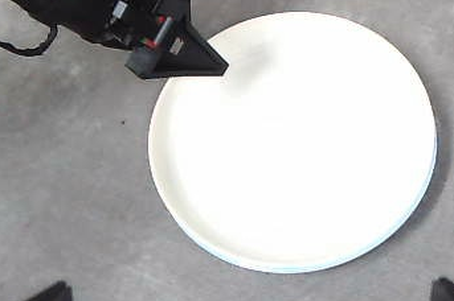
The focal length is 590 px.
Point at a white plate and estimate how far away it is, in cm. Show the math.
Position in the image: (291, 159)
Opposite edges: (194, 240), (393, 47)
Apparent size = sqrt((393 - 194)**2 + (240 - 47)**2) = 277 px
Real size ~ 20.5 cm
Depth = focal length * real size / apparent size = 590 * 20.5 / 277 = 43.7 cm
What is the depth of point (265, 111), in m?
0.46
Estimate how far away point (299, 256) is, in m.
0.40
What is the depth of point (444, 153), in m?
0.43
